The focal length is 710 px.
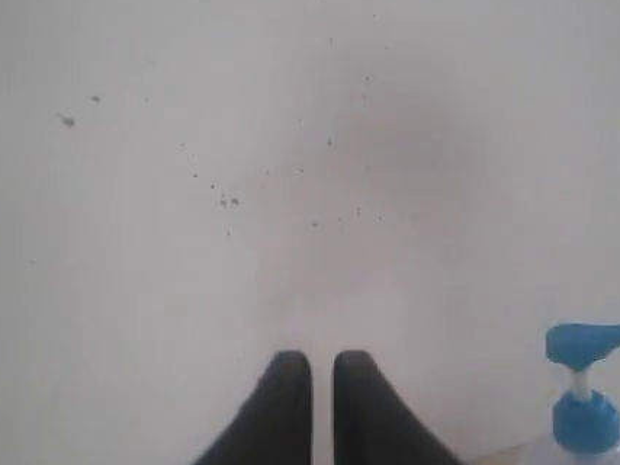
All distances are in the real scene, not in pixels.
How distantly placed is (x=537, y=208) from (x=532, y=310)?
9.9 cm

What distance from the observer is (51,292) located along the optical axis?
21.64 inches

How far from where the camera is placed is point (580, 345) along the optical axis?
0.400m

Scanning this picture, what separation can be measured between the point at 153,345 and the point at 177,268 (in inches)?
2.65

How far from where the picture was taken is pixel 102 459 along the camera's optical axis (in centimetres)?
59.6

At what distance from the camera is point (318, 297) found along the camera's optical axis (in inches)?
23.83

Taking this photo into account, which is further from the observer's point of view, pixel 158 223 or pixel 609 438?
pixel 158 223

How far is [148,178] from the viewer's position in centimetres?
54.6

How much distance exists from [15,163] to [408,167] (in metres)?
0.304

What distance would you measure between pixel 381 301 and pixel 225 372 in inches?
5.76

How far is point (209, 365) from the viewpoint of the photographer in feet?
1.952

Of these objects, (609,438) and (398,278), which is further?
(398,278)

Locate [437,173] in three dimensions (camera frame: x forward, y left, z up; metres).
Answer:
(0.605, -0.108, 0.050)

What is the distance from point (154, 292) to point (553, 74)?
0.379m

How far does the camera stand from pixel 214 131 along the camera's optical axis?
0.549 meters

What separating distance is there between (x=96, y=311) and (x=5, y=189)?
0.113m

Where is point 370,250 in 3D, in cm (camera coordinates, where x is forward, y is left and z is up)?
(60.6, -5.2, -1.5)

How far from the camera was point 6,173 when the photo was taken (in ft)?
1.714

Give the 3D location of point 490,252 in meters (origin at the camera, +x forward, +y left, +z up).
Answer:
(0.637, -0.161, -0.018)

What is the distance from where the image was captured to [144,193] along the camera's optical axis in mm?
548
